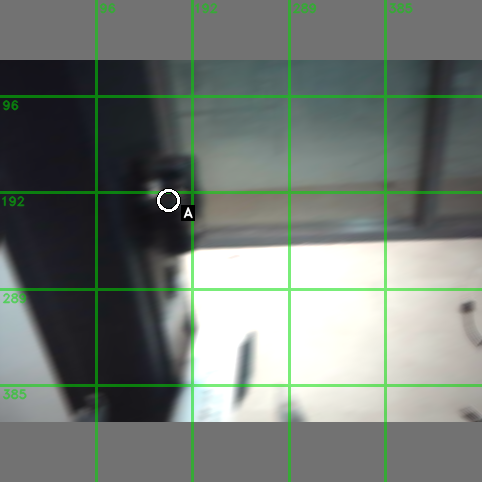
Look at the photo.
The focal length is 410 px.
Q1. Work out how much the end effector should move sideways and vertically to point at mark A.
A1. 0.1 in left and 1.9 in up.

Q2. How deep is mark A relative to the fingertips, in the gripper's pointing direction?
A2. 0.5 in in the pointing direction.

